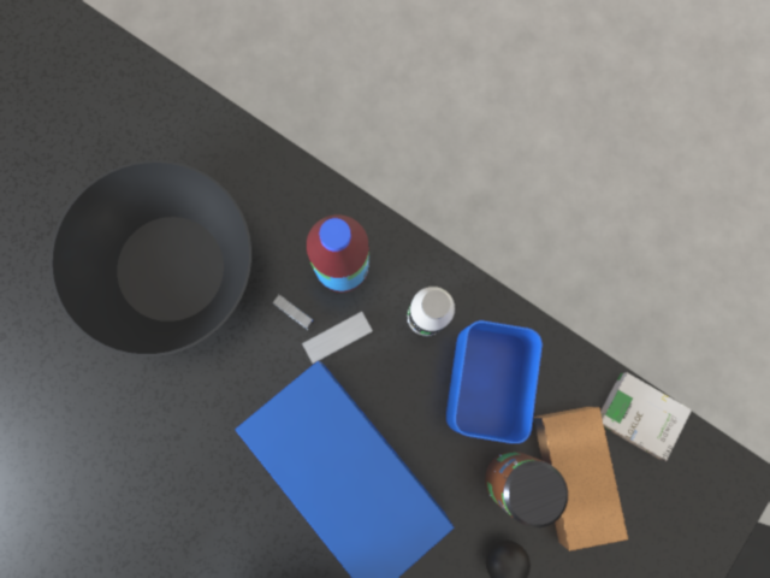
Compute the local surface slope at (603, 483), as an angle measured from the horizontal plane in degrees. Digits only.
0
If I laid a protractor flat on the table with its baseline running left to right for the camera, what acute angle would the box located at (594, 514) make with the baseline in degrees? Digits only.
80
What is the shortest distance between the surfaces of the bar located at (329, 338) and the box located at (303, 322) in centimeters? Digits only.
1.3
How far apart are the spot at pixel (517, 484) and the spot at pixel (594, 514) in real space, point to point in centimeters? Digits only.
13.6
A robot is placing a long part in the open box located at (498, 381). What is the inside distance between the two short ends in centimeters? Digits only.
12.2
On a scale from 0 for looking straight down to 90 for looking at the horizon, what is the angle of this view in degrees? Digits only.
9
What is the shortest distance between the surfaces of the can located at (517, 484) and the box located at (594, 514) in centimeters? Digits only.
0.7
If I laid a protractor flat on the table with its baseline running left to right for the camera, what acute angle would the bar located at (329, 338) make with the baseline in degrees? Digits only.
29
